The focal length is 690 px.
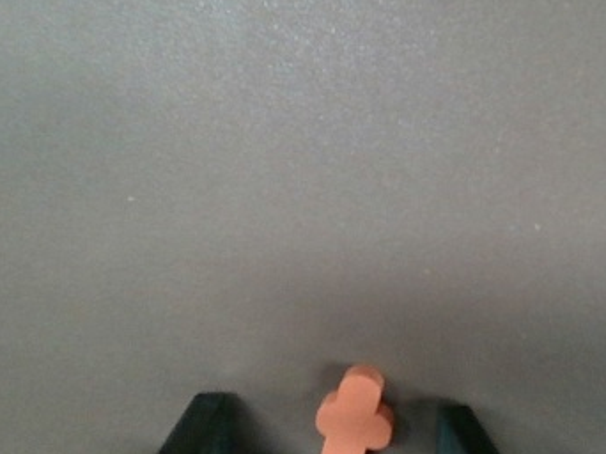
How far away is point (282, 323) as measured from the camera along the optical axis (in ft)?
0.522

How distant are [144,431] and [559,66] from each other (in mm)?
126

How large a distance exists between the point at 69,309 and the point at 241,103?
0.063 meters

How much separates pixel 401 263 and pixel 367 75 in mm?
43

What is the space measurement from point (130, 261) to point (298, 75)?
0.058 meters

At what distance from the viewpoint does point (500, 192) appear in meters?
0.148

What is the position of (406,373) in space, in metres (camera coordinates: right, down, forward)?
(0.024, 0.033, 0.155)

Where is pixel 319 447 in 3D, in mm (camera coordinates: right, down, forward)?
(4, 50, 160)

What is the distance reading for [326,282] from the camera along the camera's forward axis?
15.7cm

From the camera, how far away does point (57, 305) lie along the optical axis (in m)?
0.169

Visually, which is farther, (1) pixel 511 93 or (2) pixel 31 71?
(2) pixel 31 71

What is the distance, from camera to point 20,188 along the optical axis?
16.8 centimetres

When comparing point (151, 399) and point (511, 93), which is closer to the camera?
point (511, 93)

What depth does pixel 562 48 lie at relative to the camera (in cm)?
14.3

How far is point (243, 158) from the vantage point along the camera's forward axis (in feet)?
0.518

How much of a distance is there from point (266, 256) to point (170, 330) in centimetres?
2.8

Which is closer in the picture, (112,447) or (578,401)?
(578,401)

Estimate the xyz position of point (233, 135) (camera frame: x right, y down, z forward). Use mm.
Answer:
(-16, -21, 158)

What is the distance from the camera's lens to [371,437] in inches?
5.91

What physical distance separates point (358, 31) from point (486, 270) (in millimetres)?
61

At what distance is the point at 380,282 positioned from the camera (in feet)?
0.506
